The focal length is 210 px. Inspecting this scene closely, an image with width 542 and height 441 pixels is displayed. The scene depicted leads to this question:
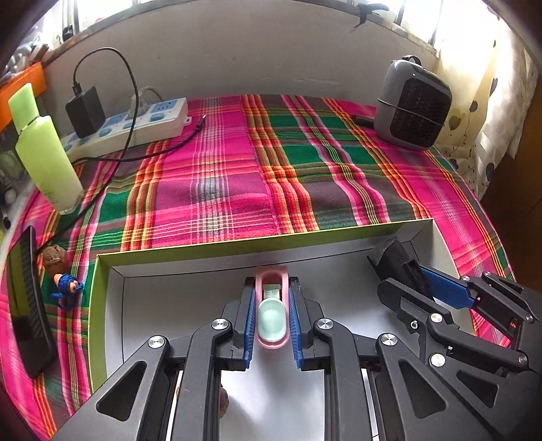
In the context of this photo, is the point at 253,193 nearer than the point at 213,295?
No

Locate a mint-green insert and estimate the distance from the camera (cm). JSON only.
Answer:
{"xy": [271, 312], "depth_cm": 10.1}

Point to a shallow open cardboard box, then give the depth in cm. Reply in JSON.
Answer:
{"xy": [210, 246], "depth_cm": 10.6}

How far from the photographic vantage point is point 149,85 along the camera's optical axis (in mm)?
283

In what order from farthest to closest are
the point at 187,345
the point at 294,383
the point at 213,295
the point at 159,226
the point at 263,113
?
the point at 263,113, the point at 159,226, the point at 213,295, the point at 294,383, the point at 187,345

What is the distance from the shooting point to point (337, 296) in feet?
0.426

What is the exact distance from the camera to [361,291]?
0.434 feet

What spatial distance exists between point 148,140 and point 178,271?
0.606 feet

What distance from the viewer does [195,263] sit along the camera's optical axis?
118 mm

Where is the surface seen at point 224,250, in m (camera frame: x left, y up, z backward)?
(0.025, -0.011, -0.112)

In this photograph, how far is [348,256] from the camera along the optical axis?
14.5 centimetres

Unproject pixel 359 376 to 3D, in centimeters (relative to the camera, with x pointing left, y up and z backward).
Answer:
(-2.8, -4.6, -4.9)

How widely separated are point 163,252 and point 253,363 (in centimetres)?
8.2

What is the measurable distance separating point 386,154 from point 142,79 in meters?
0.449

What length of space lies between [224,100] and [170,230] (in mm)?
247

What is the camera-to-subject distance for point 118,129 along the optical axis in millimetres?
192

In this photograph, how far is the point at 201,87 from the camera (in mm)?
323

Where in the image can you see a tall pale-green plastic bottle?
(44, 156)

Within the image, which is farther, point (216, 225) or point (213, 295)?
point (216, 225)

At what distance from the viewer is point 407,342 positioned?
0.112m
